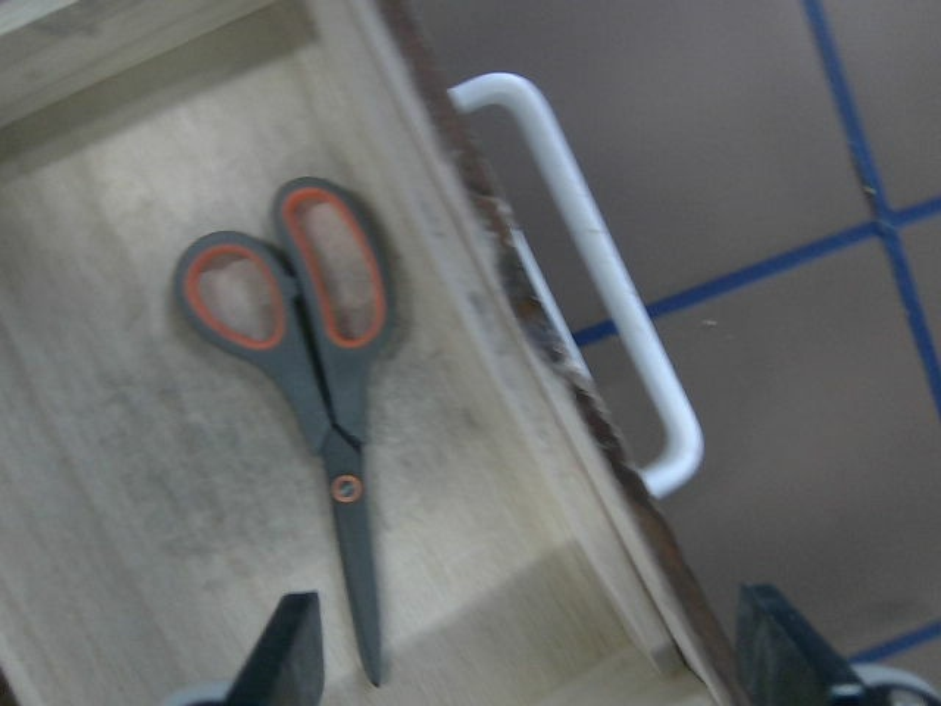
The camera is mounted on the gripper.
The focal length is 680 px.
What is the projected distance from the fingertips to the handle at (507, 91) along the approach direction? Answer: ~91 mm.
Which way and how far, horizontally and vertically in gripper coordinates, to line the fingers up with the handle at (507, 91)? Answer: 1 mm left, 141 mm up.
